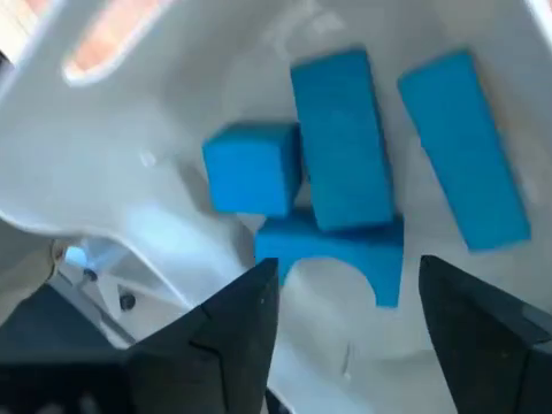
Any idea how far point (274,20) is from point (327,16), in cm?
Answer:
2.0 centimeters or so.
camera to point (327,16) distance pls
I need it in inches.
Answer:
5.3 inches, roughly.
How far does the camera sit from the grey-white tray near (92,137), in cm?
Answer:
The camera is 13.7 centimeters from the grey-white tray near (92,137).
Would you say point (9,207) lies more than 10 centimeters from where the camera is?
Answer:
Yes.
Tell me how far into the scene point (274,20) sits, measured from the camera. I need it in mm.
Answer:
Around 141 millimeters.
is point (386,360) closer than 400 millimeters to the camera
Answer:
Yes.
